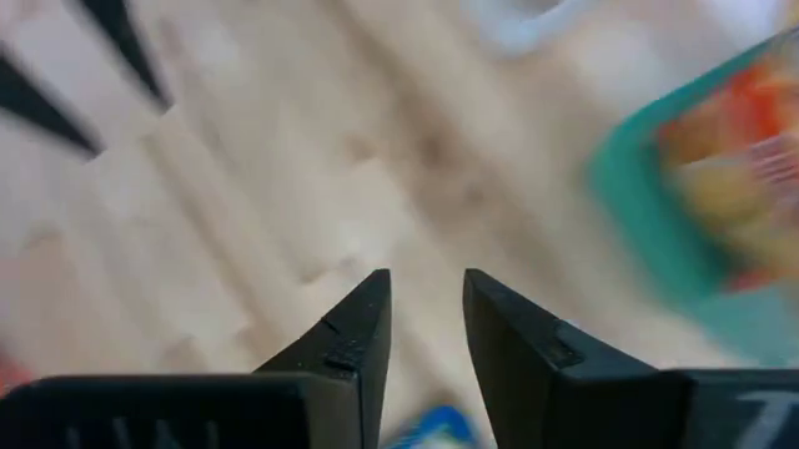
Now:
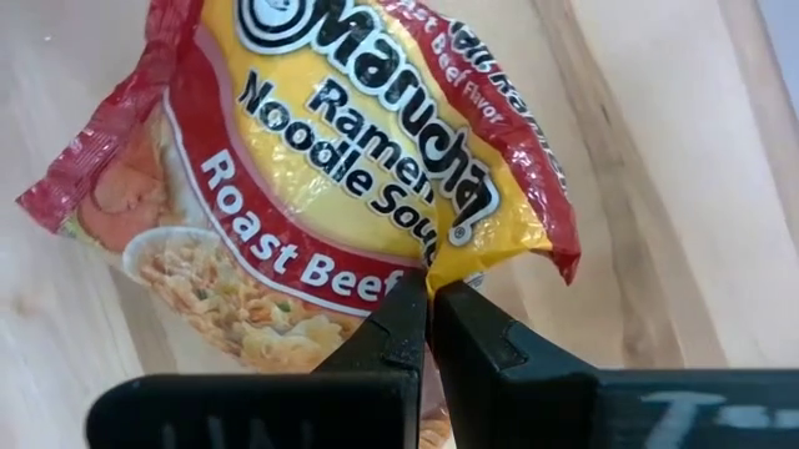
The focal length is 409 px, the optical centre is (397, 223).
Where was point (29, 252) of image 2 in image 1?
[127, 193]
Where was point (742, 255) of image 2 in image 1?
[456, 77]
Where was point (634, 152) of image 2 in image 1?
[388, 48]
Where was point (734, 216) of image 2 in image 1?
[446, 60]
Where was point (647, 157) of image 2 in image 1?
[394, 48]
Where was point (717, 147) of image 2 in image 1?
[426, 31]
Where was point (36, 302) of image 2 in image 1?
[136, 215]
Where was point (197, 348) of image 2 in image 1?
[214, 212]
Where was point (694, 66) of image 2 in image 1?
out of view
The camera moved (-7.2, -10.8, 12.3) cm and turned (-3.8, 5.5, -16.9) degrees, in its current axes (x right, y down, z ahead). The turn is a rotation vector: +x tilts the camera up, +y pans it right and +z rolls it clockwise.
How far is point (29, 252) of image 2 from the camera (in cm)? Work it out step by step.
In image 1: (127, 193)
Lens distortion: small
Corrected for the turn = (127, 193) rotated by (3.8, -5.5, 16.9) degrees = (90, 73)
Shift in y = 73 - 252 = -179 px
Pixels from centre = 73 - 223 = -150 px
Depth = (focal length * move down - pixels from centre * move ahead) / shift = (409 * (-10.8) - (-150) * 12.3) / (-179) = (-4417.2 - (-1845)) / (-179) = -2572.2 / (-179) = 14.4 cm
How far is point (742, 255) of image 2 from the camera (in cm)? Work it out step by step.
In image 1: (456, 77)
Lens distortion: small
Corrected for the turn = (456, 77) rotated by (3.8, -5.5, 16.9) degrees = (462, 67)
Shift in x = 462 - 742 = -280 px
Pixels from centre = 462 - 397 = 65 px
Depth = (focal length * move right - pixels from centre * move ahead) / shift = (409 * (-7.2) - 65 * 12.3) / (-280) = (-2944.8 - 799.5) / (-280) = -3744.3 / (-280) = 13.4 cm
